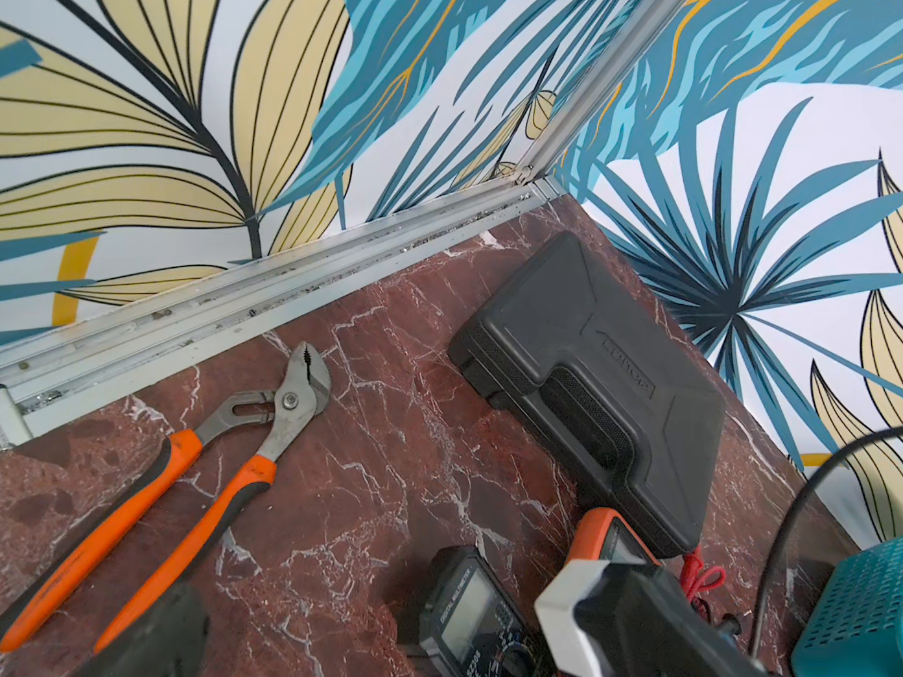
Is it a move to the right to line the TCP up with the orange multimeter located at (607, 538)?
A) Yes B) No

A)

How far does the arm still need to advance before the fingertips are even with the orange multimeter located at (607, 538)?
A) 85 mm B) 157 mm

B)

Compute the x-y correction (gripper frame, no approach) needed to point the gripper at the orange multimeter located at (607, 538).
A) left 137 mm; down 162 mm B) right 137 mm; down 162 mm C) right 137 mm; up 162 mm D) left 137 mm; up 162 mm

B)

